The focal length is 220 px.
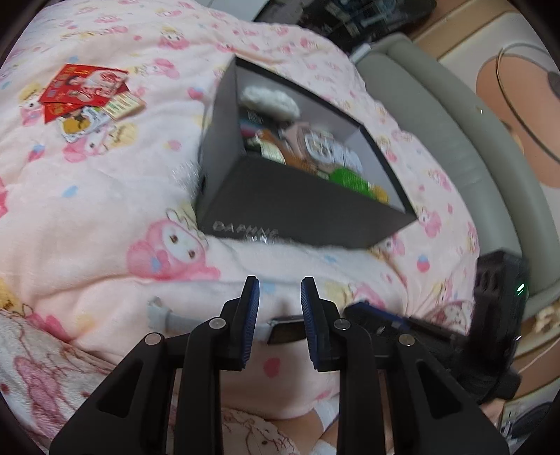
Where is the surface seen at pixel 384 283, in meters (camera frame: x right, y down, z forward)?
(0.159, 0.079, 0.286)

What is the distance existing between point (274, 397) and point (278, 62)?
2.464 ft

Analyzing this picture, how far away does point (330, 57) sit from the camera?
0.739m

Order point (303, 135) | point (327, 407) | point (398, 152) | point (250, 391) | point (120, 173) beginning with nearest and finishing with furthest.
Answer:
point (250, 391) < point (120, 173) < point (327, 407) < point (303, 135) < point (398, 152)

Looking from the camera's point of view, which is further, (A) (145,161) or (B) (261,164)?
(A) (145,161)

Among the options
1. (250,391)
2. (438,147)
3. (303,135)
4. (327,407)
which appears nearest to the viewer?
(250,391)

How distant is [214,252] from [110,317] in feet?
0.372

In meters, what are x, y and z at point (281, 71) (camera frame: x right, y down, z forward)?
(0.009, -0.436, 0.474)

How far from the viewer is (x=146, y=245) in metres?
0.138

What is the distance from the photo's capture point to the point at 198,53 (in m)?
0.332

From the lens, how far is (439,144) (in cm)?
61.5

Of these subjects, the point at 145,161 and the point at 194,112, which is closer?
the point at 145,161

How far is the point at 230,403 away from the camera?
12.3 centimetres

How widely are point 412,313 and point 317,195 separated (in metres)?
0.287

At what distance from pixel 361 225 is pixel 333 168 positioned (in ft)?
0.368

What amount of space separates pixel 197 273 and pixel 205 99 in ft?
0.912

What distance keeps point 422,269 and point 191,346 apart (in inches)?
16.28

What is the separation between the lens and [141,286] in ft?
0.422

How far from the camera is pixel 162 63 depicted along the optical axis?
0.257 m

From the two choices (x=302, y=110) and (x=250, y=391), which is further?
(x=302, y=110)

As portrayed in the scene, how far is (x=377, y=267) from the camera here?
31.6 cm

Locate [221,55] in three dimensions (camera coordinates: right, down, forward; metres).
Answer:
(-0.139, -0.433, 0.385)

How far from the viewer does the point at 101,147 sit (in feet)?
0.530
